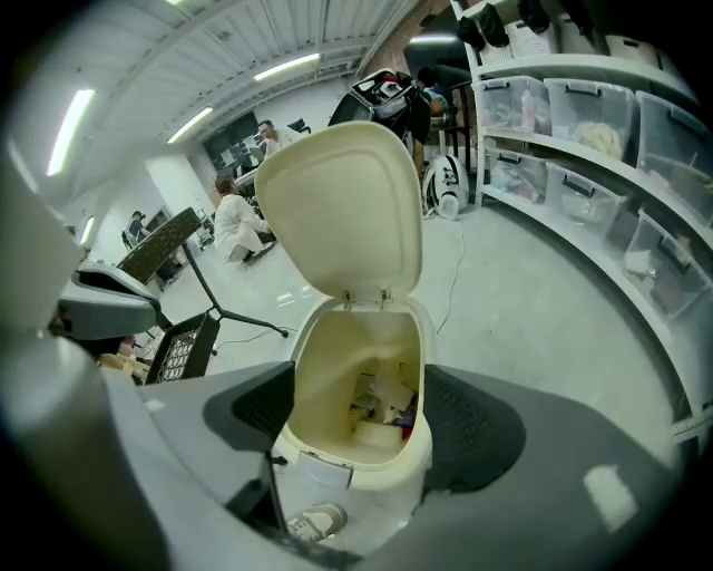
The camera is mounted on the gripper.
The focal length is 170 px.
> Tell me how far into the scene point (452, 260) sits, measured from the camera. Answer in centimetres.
I'd say 81.7 cm.
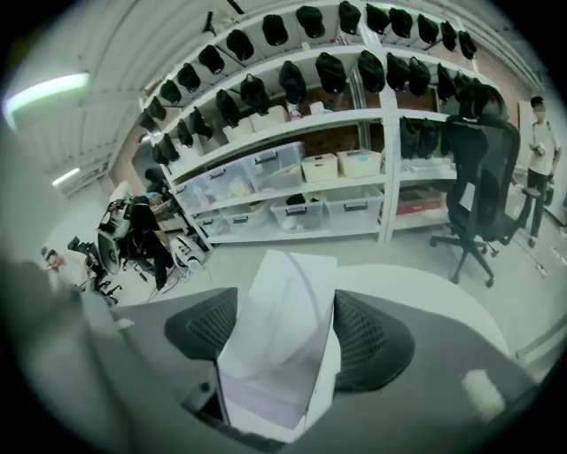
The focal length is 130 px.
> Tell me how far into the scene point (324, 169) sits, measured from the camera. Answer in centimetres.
I'd say 86.0 cm.
